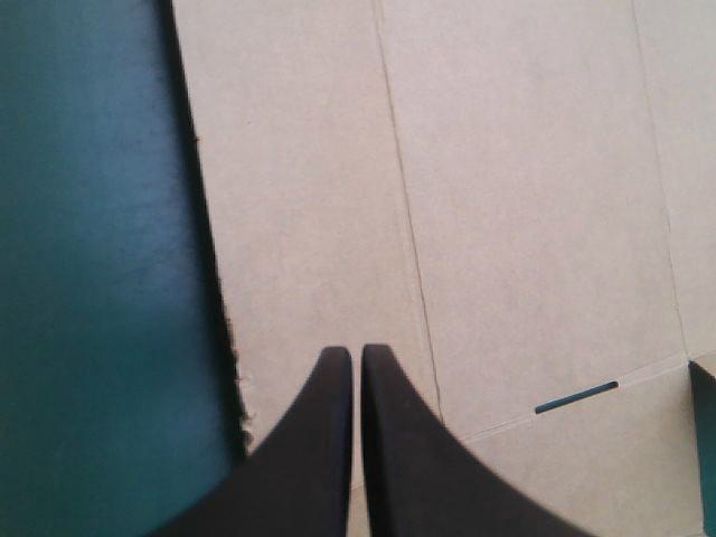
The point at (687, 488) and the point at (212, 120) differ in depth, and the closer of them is the point at (212, 120).
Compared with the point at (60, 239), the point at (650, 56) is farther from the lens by 13.3 cm.
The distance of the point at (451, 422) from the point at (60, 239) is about 19.2 cm.
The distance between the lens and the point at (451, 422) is 27.2 cm.
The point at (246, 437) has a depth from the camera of 23.3 cm.
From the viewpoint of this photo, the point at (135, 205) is 22.3 cm away.
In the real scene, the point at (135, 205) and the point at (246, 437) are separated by 10.6 cm, point to point.
